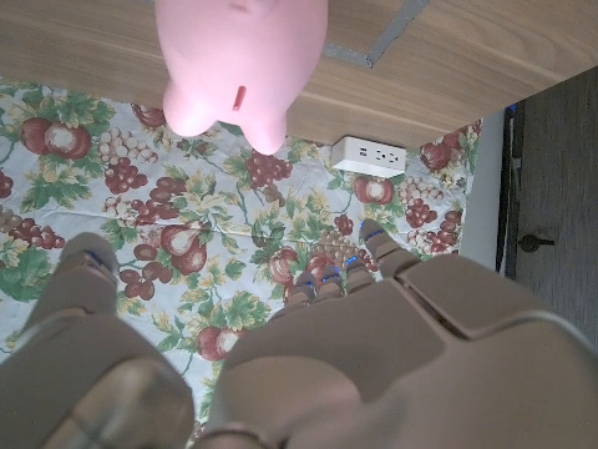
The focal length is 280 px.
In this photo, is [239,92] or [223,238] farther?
[223,238]

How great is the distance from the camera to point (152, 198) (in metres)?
0.502

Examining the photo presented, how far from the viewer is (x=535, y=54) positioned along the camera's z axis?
282mm

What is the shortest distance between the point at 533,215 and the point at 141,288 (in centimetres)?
175.8

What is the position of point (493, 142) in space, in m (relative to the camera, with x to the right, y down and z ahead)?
(1.166, -0.446, 1.636)

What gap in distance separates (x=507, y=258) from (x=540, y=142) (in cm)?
58.2

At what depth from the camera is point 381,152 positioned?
54.9cm

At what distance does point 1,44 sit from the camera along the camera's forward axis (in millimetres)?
378

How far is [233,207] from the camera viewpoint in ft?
1.759

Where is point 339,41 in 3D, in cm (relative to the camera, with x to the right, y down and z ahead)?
(4.3, -17.7, 29.9)

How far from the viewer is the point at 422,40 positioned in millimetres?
282

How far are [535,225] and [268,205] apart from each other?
1.531 meters

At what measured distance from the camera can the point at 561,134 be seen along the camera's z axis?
132.3 cm

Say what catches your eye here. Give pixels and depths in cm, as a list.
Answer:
- white power socket (383, 155): 55.3 cm
- piggy bank (242, 56): 17.0 cm

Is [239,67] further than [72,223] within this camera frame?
No

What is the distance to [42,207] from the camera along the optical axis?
46.6 cm

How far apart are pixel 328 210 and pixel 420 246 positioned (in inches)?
8.48
